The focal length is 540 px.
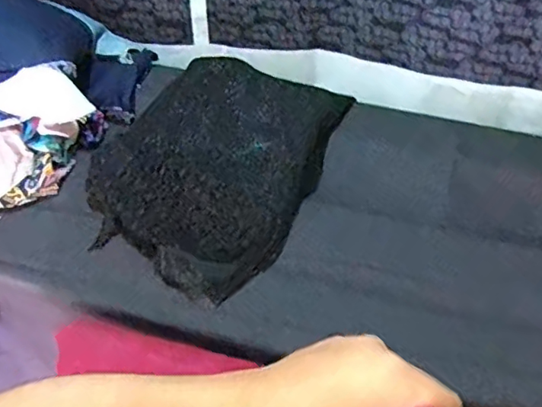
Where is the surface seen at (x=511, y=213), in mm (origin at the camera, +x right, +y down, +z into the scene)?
(321, 13, 727)

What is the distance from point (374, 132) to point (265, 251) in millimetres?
292

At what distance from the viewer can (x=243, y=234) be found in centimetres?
64.6

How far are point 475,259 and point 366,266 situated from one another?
0.137 m

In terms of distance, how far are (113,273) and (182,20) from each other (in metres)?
0.613

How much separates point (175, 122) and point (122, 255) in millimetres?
212

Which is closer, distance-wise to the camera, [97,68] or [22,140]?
[22,140]

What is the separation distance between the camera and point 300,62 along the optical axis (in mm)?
1076

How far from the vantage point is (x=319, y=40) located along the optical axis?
1.043 meters

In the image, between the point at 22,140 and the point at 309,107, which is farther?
the point at 309,107

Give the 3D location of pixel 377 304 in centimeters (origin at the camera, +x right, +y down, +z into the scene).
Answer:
(12.4, 11.8, 63.2)

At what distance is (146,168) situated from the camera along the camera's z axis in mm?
689

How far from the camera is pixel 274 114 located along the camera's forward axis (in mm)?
789

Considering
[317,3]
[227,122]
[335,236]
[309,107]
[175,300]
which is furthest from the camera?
[317,3]

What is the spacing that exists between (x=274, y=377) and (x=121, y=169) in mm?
472

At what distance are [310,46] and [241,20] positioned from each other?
5.60 inches

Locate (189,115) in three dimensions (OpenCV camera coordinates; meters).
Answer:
(-0.116, -0.124, 0.761)

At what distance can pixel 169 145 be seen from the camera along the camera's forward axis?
0.713 m

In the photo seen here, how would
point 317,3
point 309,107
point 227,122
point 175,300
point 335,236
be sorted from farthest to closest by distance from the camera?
point 317,3, point 309,107, point 227,122, point 335,236, point 175,300

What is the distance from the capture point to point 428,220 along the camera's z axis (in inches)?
28.24

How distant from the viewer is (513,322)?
0.610 m

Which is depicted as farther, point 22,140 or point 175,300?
point 22,140

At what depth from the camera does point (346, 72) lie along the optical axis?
106.2 centimetres
